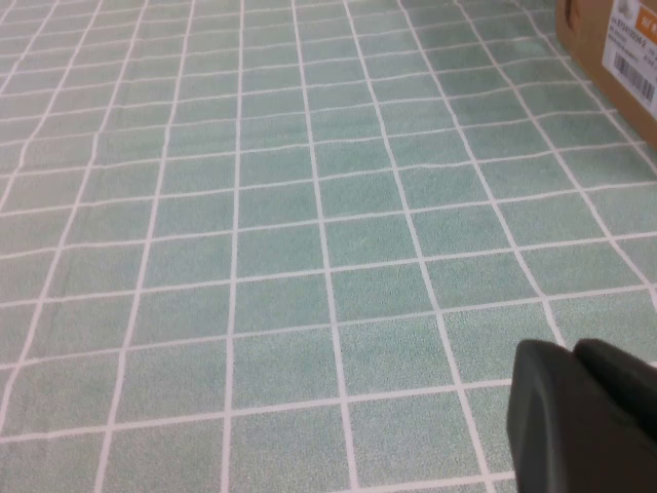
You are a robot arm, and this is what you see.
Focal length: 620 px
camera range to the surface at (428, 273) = 0.30 meters
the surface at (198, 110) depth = 0.44 meters
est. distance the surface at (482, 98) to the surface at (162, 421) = 0.29 meters
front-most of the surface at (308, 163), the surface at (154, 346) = The surface at (154, 346)
